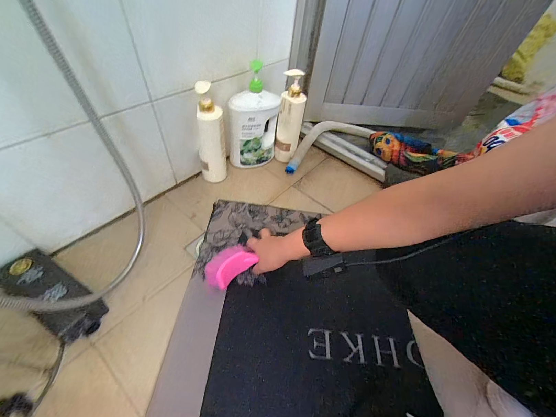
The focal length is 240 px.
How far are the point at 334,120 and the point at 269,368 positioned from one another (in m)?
0.858

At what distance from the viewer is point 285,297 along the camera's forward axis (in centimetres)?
53.5

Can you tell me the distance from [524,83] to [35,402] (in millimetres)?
2519

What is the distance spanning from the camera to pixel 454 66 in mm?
895

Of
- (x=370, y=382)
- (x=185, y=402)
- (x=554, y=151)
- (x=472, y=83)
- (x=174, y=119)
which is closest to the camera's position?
(x=554, y=151)

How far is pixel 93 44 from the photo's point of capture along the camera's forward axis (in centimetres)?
41.2

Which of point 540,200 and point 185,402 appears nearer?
point 540,200

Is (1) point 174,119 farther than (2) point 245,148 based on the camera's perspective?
No

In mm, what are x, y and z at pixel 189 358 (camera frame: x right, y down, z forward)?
(-165, 279, 445)

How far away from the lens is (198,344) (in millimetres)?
461

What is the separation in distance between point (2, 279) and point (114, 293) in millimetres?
178

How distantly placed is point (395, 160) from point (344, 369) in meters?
0.643

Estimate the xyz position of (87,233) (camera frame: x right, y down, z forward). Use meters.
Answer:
(-0.457, 0.060, 0.575)

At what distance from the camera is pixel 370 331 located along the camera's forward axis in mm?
500

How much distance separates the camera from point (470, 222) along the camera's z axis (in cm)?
30.0

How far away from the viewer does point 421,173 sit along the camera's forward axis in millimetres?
761

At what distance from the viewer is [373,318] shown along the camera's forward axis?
20.12 inches

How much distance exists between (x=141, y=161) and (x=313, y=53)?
72.5cm

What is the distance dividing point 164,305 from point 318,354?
32.7cm

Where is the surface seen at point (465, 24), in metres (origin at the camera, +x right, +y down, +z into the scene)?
(0.615, -0.604, 0.788)

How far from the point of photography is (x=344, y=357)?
0.474m

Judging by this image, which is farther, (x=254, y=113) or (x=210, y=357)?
(x=254, y=113)

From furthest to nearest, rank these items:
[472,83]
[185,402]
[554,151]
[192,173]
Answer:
[472,83], [192,173], [185,402], [554,151]
